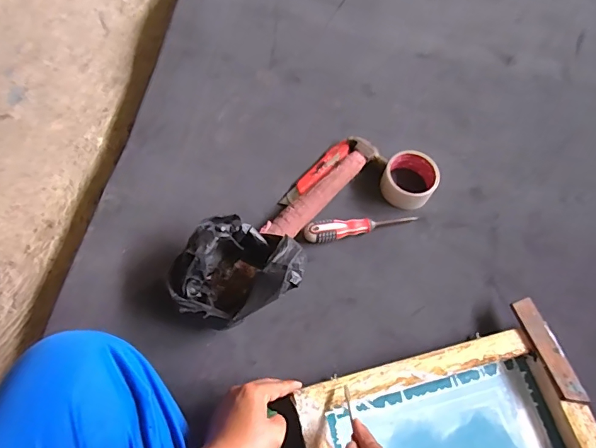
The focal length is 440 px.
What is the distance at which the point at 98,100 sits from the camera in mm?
827

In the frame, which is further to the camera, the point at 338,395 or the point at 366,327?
the point at 366,327

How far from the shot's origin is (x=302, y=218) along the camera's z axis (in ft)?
2.229

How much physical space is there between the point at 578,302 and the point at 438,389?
254 millimetres

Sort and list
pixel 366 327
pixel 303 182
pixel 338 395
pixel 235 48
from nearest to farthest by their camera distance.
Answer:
pixel 338 395 → pixel 366 327 → pixel 303 182 → pixel 235 48

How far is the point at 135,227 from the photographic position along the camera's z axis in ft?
2.227

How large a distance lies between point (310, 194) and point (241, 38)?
14.20 inches

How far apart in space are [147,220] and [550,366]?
1.985ft

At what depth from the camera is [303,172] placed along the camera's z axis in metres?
0.744

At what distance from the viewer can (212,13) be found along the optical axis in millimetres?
843

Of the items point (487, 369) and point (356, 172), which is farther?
point (356, 172)

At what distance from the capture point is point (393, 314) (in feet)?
2.174

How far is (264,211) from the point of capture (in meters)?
0.716

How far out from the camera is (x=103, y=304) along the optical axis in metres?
0.623

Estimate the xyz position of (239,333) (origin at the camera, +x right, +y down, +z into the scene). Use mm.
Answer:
(-84, 157, 637)

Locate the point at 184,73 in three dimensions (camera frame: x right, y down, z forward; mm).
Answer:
(-205, -271, 799)

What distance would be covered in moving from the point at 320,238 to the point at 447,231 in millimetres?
210

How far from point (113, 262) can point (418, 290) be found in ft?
1.512

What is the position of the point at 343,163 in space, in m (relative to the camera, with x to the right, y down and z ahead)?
(0.074, -0.100, 0.730)

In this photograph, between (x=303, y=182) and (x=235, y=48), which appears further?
(x=235, y=48)

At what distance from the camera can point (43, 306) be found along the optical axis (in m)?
0.662

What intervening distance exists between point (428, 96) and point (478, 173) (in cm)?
16.8

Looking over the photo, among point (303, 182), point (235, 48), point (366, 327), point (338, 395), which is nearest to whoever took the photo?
point (338, 395)
